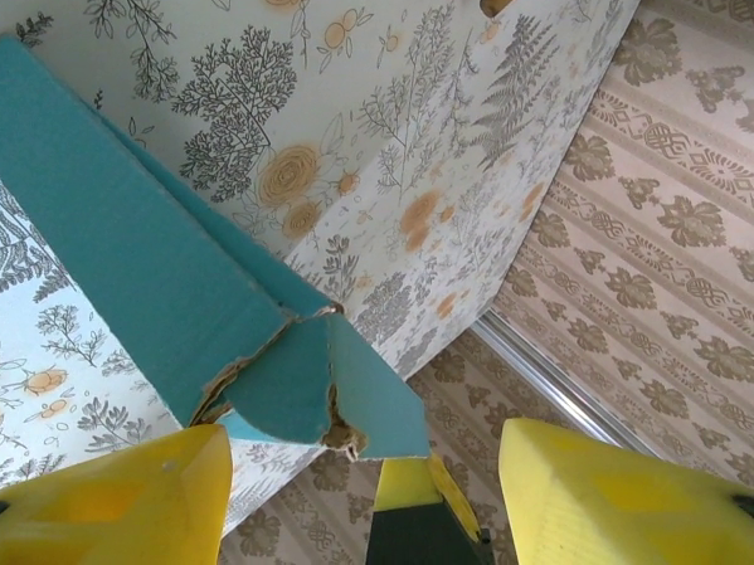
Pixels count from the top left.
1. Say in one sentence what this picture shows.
A torn teal cardboard piece rests inside a floral-patterned box, with yellow gripper fingers at the bottom of the view.
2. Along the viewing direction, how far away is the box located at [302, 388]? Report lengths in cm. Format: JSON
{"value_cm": 9.7}
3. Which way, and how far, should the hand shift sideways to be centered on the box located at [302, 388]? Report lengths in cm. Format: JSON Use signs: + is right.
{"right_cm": -1.2}
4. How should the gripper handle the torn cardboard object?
Grip it gently on an undamaged part so it doesn't crush or tear further.
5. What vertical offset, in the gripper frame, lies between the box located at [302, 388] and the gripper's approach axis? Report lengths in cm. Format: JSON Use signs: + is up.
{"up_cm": 0.8}
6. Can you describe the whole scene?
A long teal cardboard object with a ragged, torn end lies in a pale box printed with grey plants and orange flowers. Beyond the box is a beige and brown surface with a striped floral pattern, along with a shiny metal strip. Yellow gripper fingers reach in from the bottom edge.
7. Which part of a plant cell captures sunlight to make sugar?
The chloroplast
